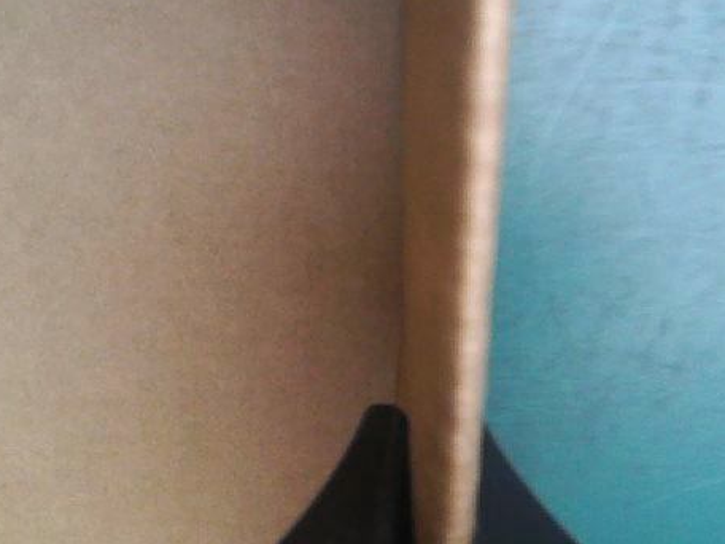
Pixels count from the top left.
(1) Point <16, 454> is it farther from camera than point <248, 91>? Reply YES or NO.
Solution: YES
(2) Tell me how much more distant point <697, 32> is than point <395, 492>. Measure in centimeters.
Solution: 6.7 cm
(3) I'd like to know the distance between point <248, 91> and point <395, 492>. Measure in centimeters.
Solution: 9.5 cm
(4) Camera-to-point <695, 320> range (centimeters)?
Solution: 17.4 cm
